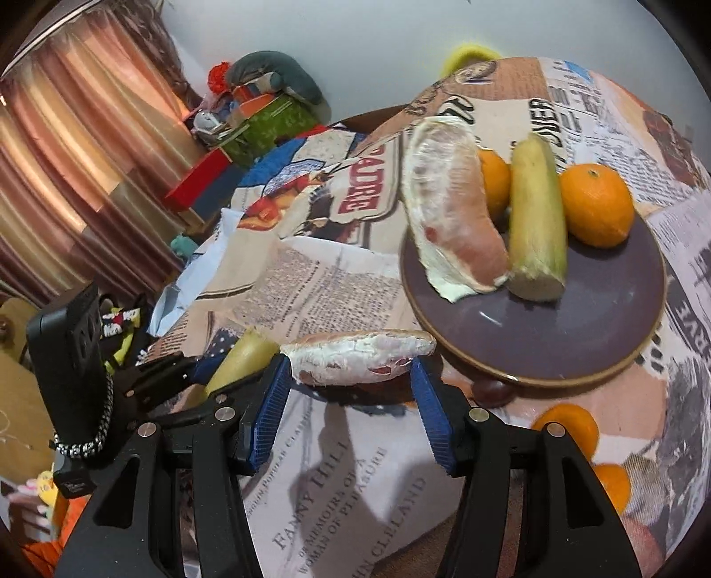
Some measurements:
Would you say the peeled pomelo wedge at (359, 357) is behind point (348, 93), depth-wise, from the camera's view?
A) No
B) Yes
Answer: A
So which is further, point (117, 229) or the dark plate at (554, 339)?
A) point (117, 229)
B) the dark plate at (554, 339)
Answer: A
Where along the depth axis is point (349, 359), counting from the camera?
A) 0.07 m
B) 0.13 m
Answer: B
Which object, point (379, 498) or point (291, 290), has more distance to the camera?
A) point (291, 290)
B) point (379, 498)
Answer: A
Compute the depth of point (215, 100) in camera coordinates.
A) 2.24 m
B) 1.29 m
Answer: B
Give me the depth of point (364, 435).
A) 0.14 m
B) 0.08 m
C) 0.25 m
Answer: A
